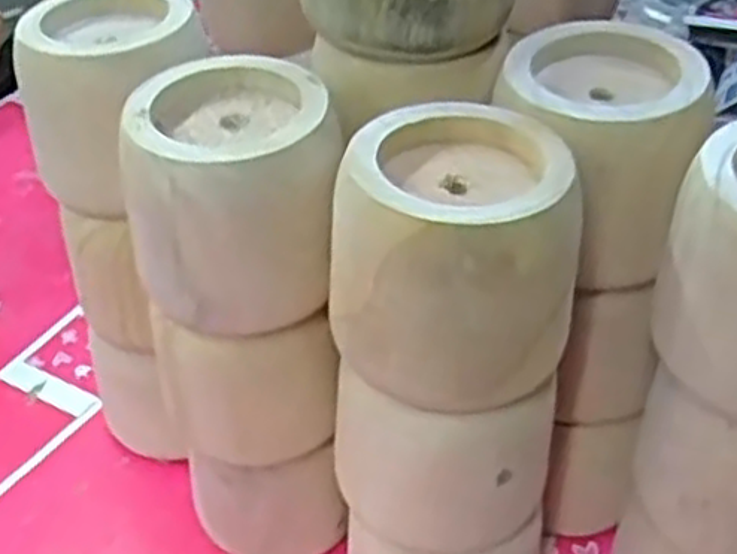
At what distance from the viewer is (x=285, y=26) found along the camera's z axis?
0.86 metres

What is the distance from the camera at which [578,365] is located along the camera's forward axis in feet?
2.24

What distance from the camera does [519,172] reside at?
53.7 centimetres

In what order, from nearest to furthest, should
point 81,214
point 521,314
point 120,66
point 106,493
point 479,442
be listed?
point 521,314, point 479,442, point 120,66, point 81,214, point 106,493

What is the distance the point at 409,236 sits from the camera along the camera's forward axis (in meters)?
0.48

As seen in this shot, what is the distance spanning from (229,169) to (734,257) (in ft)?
0.85

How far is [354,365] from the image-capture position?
1.831 feet

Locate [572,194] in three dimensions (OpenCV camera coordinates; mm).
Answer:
(104, -42, 505)

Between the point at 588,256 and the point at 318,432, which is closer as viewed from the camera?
the point at 588,256

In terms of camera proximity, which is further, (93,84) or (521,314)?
(93,84)

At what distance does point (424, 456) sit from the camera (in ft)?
1.89

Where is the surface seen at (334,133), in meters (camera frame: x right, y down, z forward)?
(-0.020, -0.085, 0.576)

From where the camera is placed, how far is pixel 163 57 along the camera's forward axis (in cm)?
63.4

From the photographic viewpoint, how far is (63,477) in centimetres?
85.5

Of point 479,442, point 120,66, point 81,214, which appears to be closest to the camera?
point 479,442

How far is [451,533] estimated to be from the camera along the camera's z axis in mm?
612

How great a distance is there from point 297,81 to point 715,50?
973mm

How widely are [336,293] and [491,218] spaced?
0.11 meters

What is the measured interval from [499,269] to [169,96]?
9.60 inches

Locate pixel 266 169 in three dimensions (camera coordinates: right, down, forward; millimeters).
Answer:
(-56, -59, 530)

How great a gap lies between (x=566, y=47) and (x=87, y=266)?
38.0 cm

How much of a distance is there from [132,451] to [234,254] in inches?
14.83
